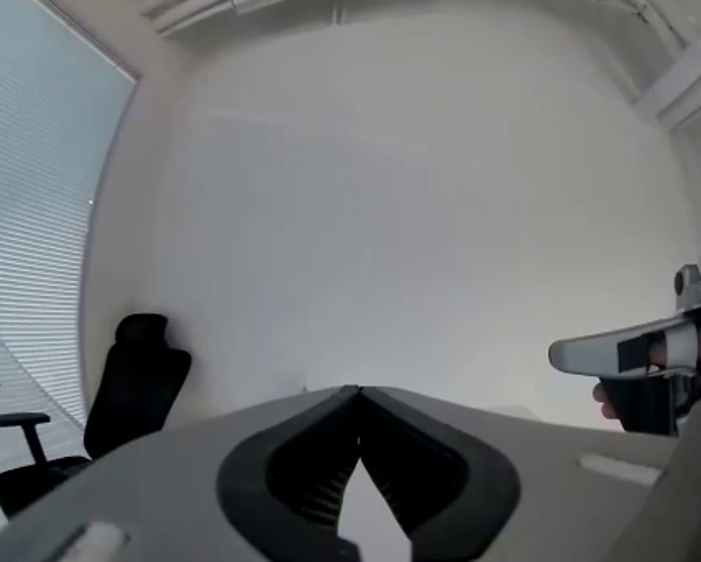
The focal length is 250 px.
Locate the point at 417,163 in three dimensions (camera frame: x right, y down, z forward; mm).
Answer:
(253, -438, 853)

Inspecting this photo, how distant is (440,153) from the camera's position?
838 mm

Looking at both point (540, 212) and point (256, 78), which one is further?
point (256, 78)

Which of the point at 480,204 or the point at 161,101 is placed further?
the point at 161,101

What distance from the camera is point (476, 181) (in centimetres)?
80.6

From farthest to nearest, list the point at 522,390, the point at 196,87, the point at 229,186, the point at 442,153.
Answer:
the point at 196,87 → the point at 229,186 → the point at 442,153 → the point at 522,390

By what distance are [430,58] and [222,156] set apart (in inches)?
43.14

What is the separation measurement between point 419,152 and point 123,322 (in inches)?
58.42

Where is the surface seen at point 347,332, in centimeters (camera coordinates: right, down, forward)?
(-1.1, 18.1, 85.8)

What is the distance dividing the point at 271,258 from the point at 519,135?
1104 mm

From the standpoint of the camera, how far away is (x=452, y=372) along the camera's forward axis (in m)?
0.781

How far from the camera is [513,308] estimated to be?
2.478 feet

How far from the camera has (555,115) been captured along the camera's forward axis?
2.451ft

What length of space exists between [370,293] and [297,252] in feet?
1.024

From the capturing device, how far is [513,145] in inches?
30.83

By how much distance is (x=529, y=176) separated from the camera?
30.16 inches

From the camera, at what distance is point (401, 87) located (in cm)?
88.7

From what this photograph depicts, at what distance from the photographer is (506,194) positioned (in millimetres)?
781

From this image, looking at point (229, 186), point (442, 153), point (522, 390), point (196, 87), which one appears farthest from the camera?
point (196, 87)

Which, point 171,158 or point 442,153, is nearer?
point 442,153

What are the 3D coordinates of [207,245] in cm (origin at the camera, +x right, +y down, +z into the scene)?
(-63.2, -15.2, 100.2)

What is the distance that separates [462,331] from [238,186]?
3.501 ft

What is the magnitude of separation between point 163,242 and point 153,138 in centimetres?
64.0
